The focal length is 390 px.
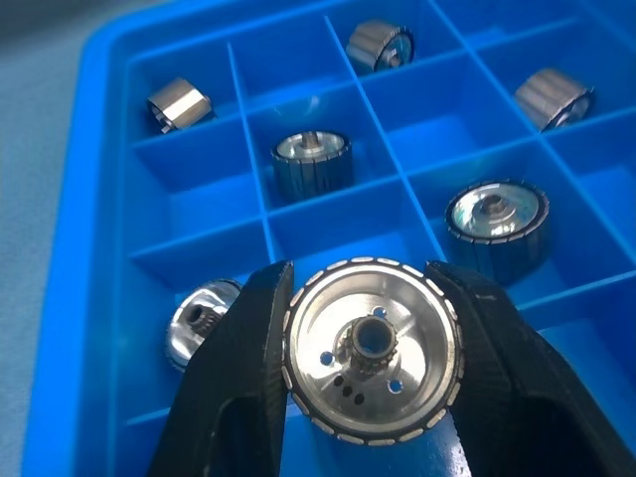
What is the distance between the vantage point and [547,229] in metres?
0.135

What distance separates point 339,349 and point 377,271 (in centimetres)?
1.9

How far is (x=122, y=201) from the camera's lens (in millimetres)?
152

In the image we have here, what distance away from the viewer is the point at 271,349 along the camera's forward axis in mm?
73

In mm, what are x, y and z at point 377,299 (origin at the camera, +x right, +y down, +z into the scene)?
(13, 14, 88)

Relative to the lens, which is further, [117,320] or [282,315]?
[117,320]

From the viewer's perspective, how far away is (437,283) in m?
0.093

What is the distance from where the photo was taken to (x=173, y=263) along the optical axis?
15.1cm

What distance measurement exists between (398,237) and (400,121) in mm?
65

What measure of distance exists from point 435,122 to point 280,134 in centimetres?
7.9

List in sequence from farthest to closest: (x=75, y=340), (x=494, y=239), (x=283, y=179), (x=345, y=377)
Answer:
(x=283, y=179)
(x=494, y=239)
(x=75, y=340)
(x=345, y=377)

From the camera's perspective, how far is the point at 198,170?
0.623 ft

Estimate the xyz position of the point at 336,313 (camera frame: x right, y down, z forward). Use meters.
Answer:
(0.004, 0.017, 0.088)

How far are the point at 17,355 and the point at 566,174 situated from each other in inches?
9.00

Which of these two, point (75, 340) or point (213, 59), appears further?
point (213, 59)

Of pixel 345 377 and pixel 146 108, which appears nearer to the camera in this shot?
pixel 345 377

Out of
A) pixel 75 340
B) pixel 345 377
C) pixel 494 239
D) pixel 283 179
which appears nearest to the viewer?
pixel 345 377

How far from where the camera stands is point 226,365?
0.065 m

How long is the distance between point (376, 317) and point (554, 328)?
0.298ft

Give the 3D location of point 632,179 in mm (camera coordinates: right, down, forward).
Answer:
(135, -26, 165)

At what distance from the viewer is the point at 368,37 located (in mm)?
194

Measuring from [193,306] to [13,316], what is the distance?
0.335 feet

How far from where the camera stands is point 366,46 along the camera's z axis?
0.635 ft
